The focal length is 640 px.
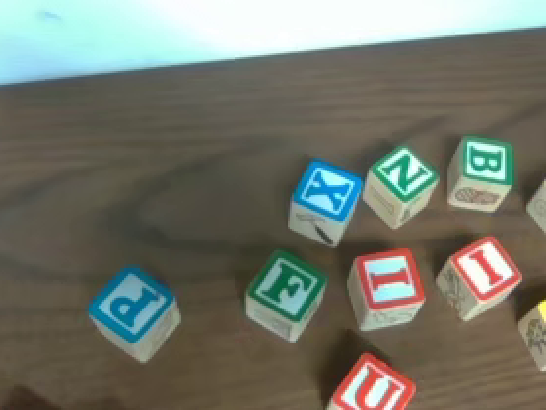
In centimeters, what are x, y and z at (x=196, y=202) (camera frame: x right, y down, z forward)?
(-4.1, -0.1, 37.1)

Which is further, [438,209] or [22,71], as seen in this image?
[22,71]

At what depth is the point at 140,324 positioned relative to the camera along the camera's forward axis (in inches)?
11.90

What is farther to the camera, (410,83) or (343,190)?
(410,83)

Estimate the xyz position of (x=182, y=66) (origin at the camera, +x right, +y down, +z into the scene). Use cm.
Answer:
(-5.4, -8.6, 42.1)

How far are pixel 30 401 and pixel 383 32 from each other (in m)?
0.305

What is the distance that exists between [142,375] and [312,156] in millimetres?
159

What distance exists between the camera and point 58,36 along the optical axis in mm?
388

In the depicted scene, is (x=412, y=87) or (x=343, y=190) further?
(x=412, y=87)

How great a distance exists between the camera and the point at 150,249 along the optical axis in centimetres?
35.6

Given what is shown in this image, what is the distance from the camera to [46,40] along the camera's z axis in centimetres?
38.9

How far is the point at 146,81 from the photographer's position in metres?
0.413

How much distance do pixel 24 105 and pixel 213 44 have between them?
11.6cm

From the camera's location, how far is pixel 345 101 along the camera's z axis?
1.354ft

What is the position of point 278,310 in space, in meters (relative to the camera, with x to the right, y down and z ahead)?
(0.004, 0.051, 0.308)

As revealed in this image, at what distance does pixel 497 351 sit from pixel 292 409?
0.115 metres

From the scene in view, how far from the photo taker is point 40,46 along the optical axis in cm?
39.3

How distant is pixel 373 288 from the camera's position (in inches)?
12.39

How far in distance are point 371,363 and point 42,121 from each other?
237 millimetres

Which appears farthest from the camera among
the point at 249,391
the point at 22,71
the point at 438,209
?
the point at 22,71

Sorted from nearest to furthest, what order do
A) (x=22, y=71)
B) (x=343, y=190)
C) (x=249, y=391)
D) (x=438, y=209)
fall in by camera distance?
(x=249, y=391) → (x=343, y=190) → (x=438, y=209) → (x=22, y=71)

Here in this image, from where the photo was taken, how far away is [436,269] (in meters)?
0.354

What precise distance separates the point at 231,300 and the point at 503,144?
0.179m
